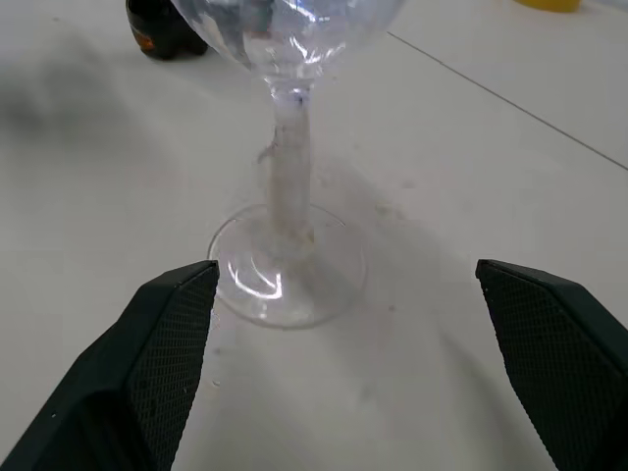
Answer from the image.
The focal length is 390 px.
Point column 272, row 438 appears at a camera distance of 4.8in.
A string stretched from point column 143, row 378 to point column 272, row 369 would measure 3.3in.
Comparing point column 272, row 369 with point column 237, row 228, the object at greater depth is point column 237, row 228.
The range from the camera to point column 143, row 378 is 2.4in.
